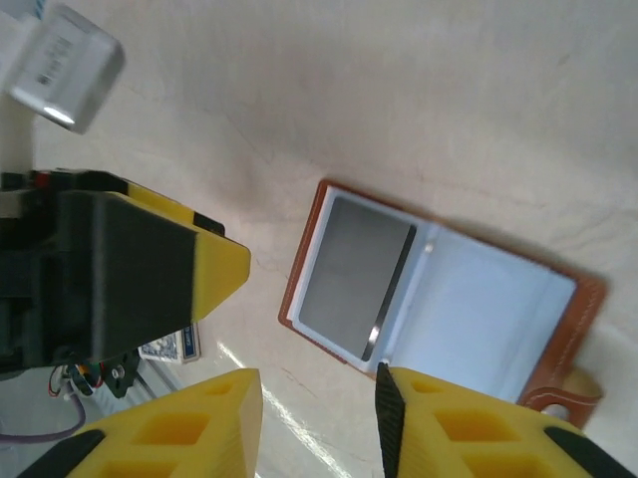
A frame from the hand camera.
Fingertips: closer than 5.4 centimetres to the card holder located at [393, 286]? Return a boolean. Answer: False
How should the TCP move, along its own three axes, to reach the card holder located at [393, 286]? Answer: Right by 4.1 centimetres; down by 4.6 centimetres; forward by 11.5 centimetres
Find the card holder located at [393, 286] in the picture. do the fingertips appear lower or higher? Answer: Lower
